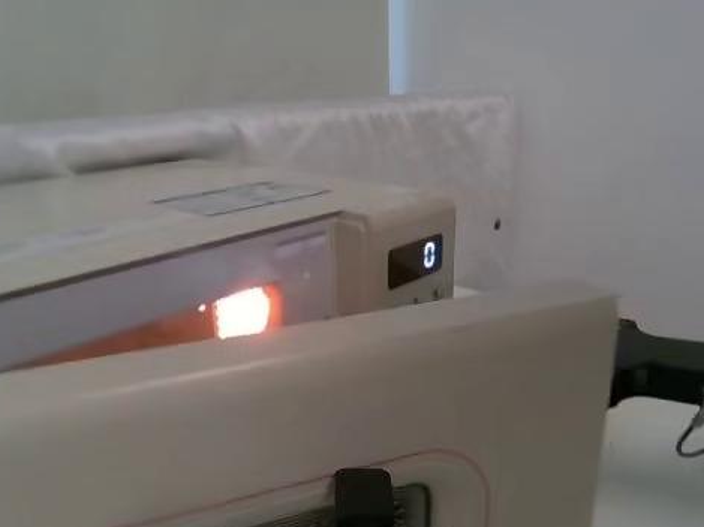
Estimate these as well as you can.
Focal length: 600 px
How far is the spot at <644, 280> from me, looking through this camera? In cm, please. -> 90.3 centimeters
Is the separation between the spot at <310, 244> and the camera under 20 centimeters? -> nope
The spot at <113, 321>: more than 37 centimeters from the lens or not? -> nope
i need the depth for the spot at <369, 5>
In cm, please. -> 91.5 centimeters
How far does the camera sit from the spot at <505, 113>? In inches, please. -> 36.9 inches
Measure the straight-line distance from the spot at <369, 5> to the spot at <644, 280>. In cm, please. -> 58.9 centimeters
